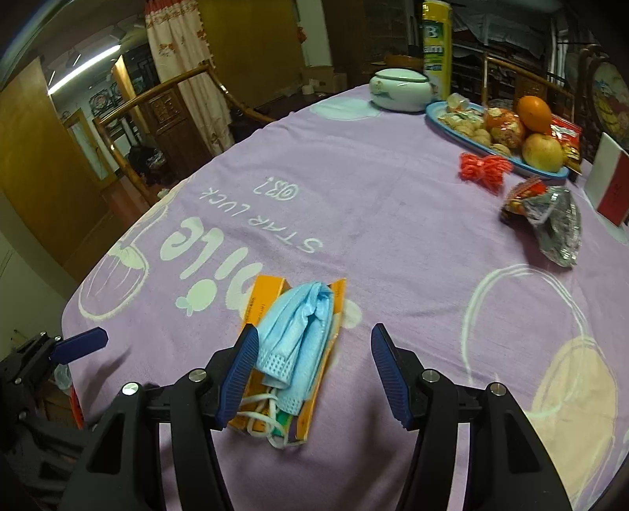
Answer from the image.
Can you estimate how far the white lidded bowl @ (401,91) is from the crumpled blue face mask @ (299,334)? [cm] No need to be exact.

48

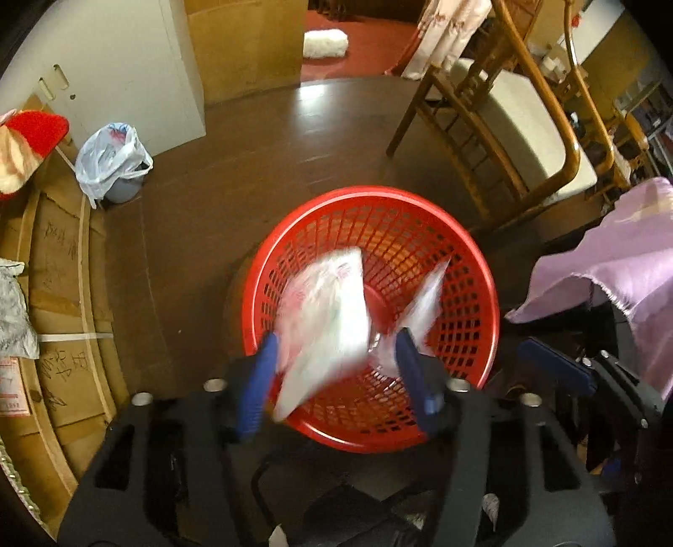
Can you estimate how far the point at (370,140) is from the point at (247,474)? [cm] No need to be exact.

125

